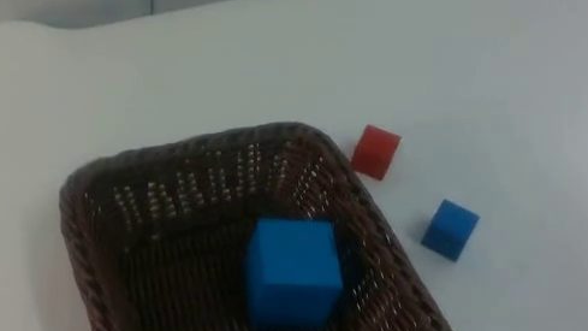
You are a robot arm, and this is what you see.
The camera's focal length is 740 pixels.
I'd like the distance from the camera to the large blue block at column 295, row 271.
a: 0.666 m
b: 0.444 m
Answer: b
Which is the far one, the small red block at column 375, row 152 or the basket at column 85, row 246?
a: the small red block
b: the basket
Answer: a
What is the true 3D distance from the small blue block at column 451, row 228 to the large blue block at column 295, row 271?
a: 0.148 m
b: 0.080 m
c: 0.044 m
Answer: a
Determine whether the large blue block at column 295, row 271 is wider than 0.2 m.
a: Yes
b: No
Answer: b
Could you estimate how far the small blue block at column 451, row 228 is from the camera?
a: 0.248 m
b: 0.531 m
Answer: b
